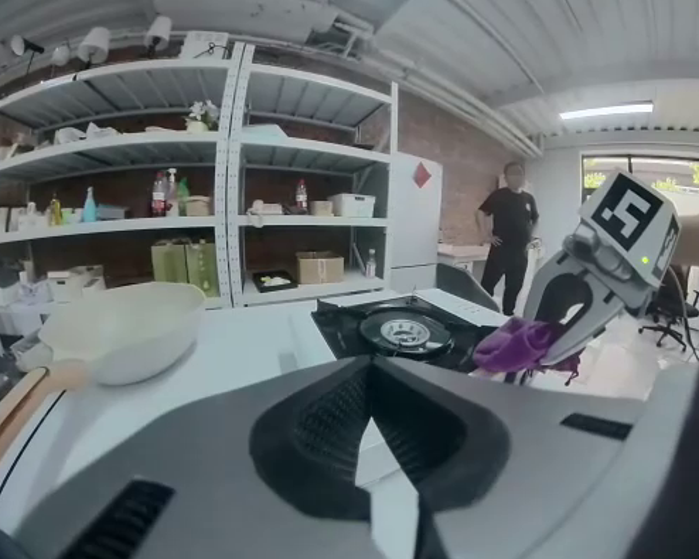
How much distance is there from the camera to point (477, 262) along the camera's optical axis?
7.131ft

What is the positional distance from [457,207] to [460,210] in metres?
0.08

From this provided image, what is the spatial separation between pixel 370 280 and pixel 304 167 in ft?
3.48

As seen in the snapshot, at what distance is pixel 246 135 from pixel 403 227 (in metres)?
1.17

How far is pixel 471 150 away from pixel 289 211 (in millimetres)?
2846

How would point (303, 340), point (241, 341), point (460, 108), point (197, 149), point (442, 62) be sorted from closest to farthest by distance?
point (303, 340)
point (241, 341)
point (197, 149)
point (442, 62)
point (460, 108)

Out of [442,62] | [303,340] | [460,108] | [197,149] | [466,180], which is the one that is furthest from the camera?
[466,180]

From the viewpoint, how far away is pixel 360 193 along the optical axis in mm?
1738

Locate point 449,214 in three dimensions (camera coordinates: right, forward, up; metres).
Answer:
(1.304, 2.535, 0.839)

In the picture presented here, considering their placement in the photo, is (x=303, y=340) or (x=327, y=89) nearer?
(x=303, y=340)

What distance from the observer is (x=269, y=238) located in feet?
5.56

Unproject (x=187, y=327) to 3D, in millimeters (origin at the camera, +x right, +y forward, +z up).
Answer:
(-251, 292, -79)

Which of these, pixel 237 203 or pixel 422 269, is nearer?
pixel 237 203

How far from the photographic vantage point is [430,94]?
173.2 centimetres

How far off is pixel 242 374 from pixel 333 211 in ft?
4.14

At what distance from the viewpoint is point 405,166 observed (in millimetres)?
1380

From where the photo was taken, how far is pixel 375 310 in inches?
13.33

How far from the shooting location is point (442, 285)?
3.773 ft

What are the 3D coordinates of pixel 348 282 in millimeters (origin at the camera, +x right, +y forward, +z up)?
(-5, 1405, -19)

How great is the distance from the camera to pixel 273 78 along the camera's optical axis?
2.932ft

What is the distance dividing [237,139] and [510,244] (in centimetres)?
222.6

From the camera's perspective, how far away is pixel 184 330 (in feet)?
0.94
